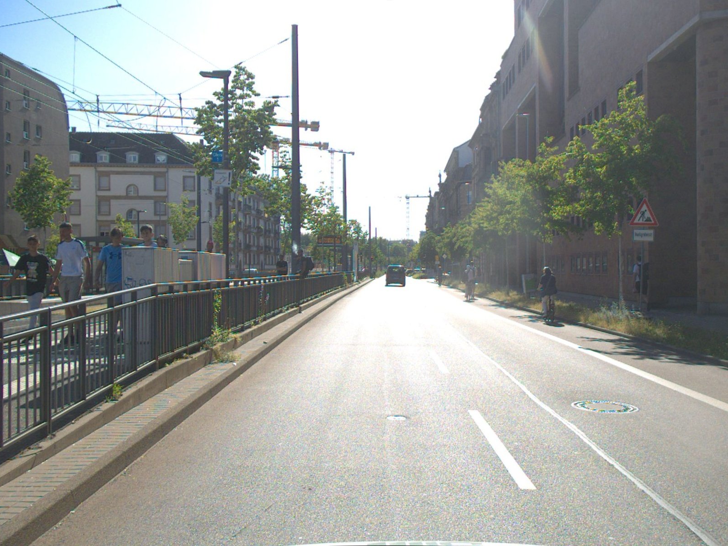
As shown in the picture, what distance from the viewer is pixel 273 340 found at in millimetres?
14670

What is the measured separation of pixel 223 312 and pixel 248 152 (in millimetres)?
6209

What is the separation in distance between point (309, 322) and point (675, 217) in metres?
14.2

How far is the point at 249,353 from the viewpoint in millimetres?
12453

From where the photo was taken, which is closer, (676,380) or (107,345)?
(107,345)

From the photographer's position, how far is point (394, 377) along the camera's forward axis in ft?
35.2

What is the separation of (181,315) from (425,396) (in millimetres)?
3317

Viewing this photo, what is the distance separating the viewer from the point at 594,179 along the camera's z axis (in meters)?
20.0

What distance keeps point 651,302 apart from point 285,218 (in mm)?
14035

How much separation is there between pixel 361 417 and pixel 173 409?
1924 millimetres

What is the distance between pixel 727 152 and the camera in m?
21.5

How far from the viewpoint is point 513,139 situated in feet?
208

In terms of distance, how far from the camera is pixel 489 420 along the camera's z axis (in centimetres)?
774

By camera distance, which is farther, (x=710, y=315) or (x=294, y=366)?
(x=710, y=315)

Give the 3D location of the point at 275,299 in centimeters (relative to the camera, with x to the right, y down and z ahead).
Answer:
(-221, 62, 1838)

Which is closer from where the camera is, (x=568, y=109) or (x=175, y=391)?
(x=175, y=391)

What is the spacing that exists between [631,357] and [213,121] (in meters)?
10.4

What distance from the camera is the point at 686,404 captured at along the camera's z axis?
8985 mm

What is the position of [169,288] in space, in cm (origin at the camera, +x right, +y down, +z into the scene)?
(-243, 18, 924)

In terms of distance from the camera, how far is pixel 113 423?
677cm

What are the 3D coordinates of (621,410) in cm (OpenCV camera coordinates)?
(296, 151, 837)

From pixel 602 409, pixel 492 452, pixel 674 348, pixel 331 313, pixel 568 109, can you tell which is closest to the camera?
pixel 492 452

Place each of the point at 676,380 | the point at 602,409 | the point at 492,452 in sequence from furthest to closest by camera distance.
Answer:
the point at 676,380
the point at 602,409
the point at 492,452
